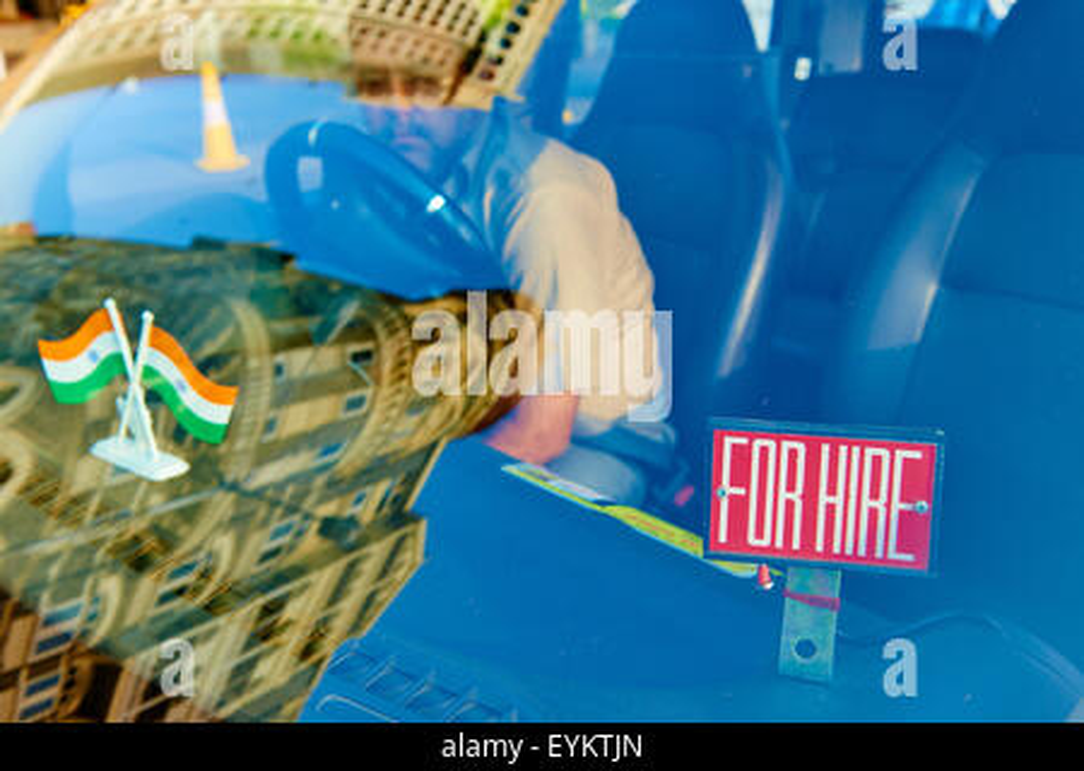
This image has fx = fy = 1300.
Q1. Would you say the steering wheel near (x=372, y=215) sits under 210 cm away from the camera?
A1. yes

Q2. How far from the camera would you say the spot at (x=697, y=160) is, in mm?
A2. It's roughly 1501 mm from the lens.

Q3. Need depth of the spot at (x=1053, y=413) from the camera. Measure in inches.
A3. Roughly 52.6 in.

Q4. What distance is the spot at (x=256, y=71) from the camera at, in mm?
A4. Roughly 1488 mm.

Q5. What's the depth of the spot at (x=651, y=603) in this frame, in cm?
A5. I'd estimate 134.6 cm.

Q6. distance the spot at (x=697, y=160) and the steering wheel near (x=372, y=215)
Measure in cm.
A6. Looks like 39.2 cm.

